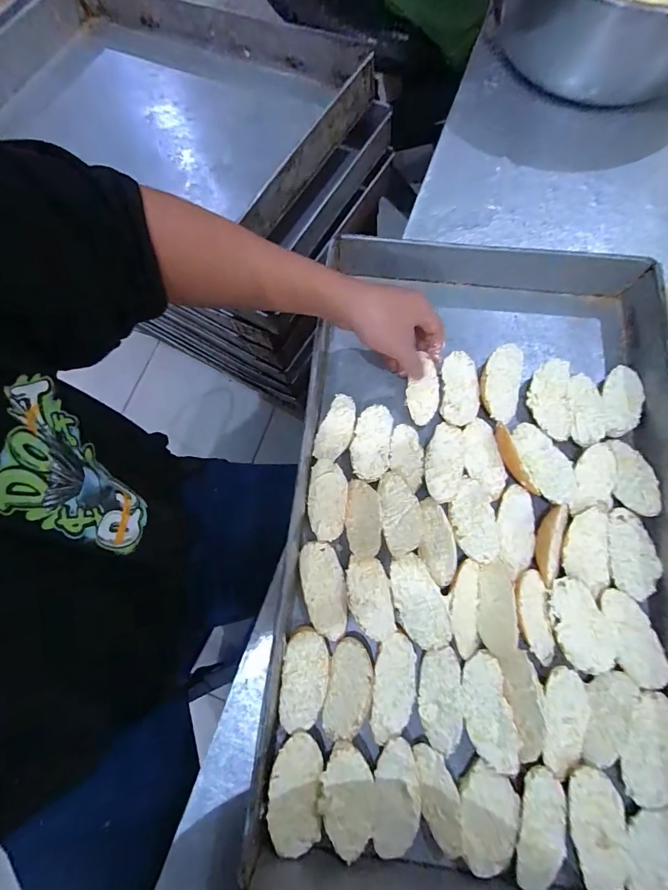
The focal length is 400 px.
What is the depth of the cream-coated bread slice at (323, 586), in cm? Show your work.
Edge pixels: (314, 541), (335, 643)
Physical span ≈ 10.3 cm
Span in pixels = sqrt((335 - 314)^2 + (643 - 541)^2) = 104 px
Depth = focal length * physical span / span in pixels = 400 * 10.3 / 104 = 39.6 cm
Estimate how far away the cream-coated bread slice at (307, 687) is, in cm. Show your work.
Edge pixels: (305, 626), (295, 732)
Physical span ≈ 10.2 cm
Span in pixels = sqrt((305 - 295)^2 + (732 - 626)^2) = 106 px
Depth = focal length * physical span / span in pixels = 400 * 10.2 / 106 = 38.5 cm
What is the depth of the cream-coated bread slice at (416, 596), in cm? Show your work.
Edge pixels: (400, 557), (437, 649)
Physical span ≈ 9.5 cm
Span in pixels = sqrt((437 - 400)^2 + (649 - 557)^2) = 99 px
Depth = focal length * physical span / span in pixels = 400 * 9.5 / 99 = 38.4 cm
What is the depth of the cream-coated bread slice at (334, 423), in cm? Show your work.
Edge pixels: (344, 394), (319, 460)
Physical span ≈ 7.7 cm
Span in pixels = sqrt((344 - 319)^2 + (460 - 394)^2) = 71 px
Depth = focal length * physical span / span in pixels = 400 * 7.7 / 71 = 43.4 cm
